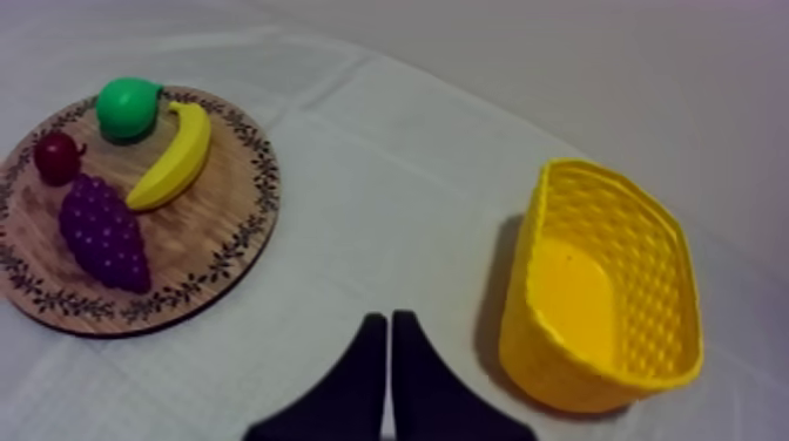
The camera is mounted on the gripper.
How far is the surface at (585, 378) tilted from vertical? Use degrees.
5
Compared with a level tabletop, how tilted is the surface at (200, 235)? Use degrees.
9
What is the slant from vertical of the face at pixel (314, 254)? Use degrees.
90
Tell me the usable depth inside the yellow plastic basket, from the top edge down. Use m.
0.099
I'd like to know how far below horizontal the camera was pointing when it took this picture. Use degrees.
49
